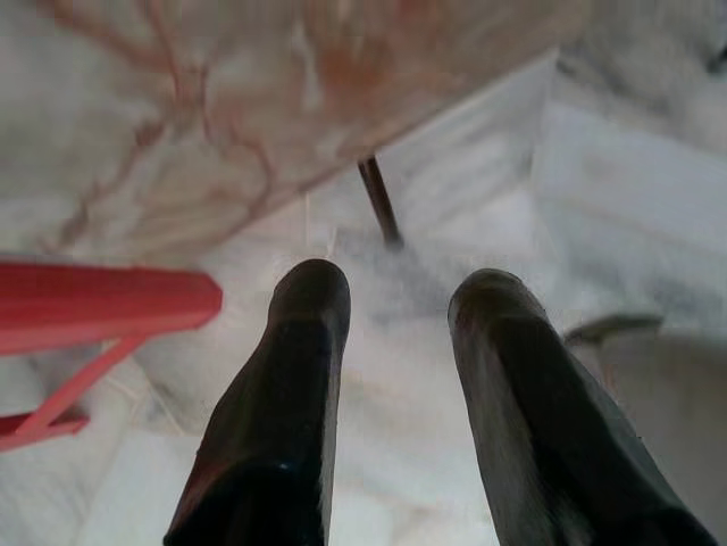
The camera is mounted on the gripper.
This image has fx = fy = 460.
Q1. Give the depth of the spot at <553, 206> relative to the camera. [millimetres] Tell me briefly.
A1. The depth of the spot at <553, 206> is 618mm.

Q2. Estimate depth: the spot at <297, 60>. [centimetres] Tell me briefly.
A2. The spot at <297, 60> has a depth from the camera of 23.1cm.

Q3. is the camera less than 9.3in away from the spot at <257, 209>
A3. no

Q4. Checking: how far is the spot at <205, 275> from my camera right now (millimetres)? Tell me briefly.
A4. From where the picture was taken, the spot at <205, 275> is about 662mm away.

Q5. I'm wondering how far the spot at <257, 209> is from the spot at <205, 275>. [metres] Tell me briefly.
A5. Straight-line distance, the spot at <205, 275> to the spot at <257, 209>: 0.317m.

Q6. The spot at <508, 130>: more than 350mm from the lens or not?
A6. yes

